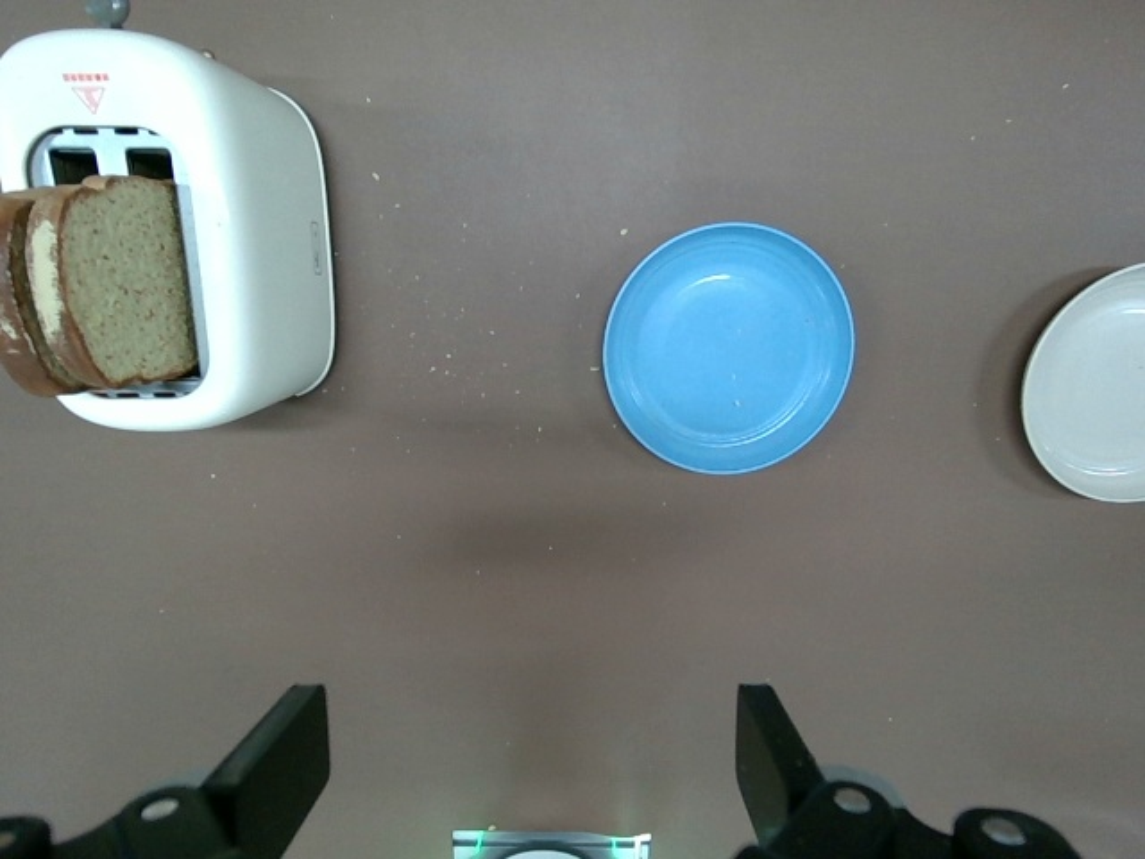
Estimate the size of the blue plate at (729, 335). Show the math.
Physical size ≈ 19.8 cm
Opposite edges: (728, 224), (728, 473)
Apparent size = 473 − 224 = 249 px
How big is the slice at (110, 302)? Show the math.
Physical size ≈ 10.4 cm
Opposite edges: (94, 177), (122, 384)
Apparent size = √((122 − 94)² + (384 − 177)²) = 209 px
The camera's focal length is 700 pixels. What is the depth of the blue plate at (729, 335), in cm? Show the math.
Depth = focal length × physical size ÷ apparent size = 700 × 19.8 ÷ 249 = 55.7 cm
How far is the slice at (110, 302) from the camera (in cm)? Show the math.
Depth = focal length × physical size ÷ apparent size = 700 × 10.4 ÷ 209 = 34.8 cm
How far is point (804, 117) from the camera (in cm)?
52.5
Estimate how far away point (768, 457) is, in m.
0.572
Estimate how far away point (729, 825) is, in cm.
68.5
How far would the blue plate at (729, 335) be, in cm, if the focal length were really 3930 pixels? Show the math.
Depth = focal length × physical size ÷ apparent size = 3930 × 19.8 ÷ 249 = 312.5 cm
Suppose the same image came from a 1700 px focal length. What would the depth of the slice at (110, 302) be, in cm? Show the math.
Depth = focal length × physical size ÷ apparent size = 1700 × 10.4 ÷ 209 = 84.6 cm
